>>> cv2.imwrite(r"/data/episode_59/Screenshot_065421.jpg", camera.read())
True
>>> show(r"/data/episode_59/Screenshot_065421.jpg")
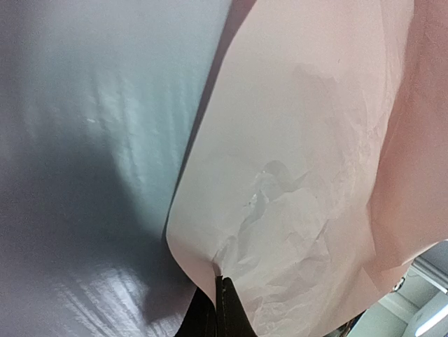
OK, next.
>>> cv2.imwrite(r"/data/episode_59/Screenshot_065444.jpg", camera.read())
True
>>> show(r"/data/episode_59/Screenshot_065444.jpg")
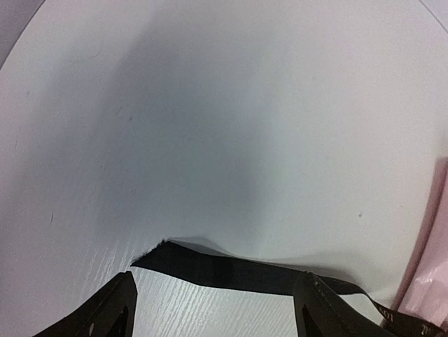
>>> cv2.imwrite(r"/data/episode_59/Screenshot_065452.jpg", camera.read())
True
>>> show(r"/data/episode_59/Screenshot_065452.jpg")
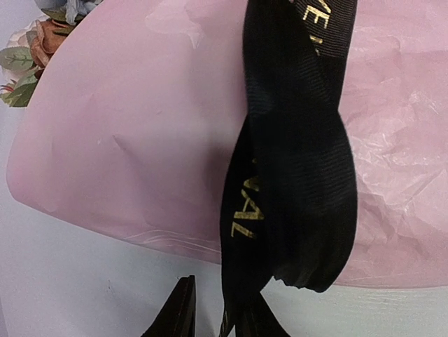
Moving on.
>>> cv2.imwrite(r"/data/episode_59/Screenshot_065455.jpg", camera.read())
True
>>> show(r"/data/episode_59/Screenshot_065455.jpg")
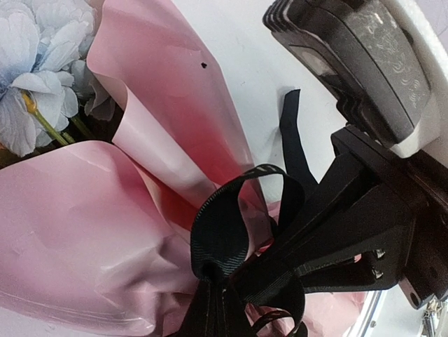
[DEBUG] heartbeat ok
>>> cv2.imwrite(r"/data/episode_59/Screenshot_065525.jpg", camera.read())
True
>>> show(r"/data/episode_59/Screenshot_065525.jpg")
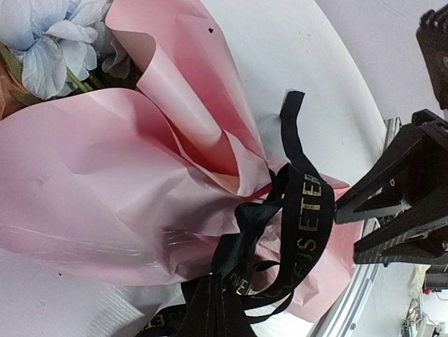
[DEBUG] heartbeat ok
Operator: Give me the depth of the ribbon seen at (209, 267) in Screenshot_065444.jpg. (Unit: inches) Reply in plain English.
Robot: The camera is 6.2 inches from the ribbon seen at (209, 267) in Screenshot_065444.jpg.
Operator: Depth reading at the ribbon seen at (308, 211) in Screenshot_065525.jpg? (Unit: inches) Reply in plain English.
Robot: Roughly 4.3 inches from the viewpoint.
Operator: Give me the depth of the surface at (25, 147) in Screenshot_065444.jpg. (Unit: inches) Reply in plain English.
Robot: Approximately 5.5 inches.
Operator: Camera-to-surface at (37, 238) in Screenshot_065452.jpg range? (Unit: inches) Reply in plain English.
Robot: The depth is 8.0 inches.
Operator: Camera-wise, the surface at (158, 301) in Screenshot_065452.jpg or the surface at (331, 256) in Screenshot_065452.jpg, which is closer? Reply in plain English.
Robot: The surface at (331, 256) in Screenshot_065452.jpg is closer.
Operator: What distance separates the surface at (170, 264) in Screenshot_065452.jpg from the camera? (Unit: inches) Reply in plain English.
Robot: Close to 5.2 inches.
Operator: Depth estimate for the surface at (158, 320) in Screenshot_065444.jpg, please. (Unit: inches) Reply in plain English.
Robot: That's 5.9 inches.
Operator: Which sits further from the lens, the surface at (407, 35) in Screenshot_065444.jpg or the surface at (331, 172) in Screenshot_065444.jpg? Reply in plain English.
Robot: That's the surface at (407, 35) in Screenshot_065444.jpg.
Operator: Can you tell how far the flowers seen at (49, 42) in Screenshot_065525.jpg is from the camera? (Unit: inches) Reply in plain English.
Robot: About 2.9 inches from the camera.
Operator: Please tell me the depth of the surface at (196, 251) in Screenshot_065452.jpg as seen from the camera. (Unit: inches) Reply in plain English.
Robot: Maybe 4.9 inches.
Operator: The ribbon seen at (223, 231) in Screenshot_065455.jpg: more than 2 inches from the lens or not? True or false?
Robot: True
